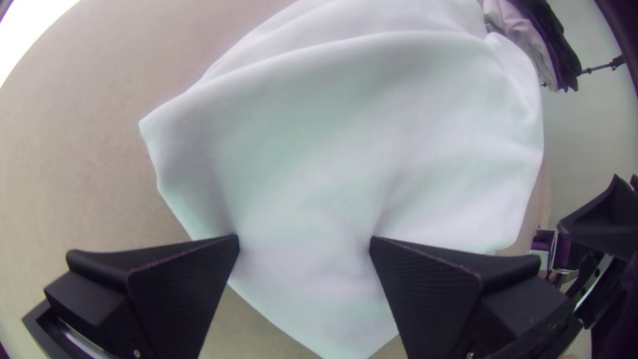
Prompt: Estimate the distance that separates the cloth at <345, 147> and the surface at <306, 327>. A rough figure will do. (Use "absent" if it's out of view.)
Response: 11cm.

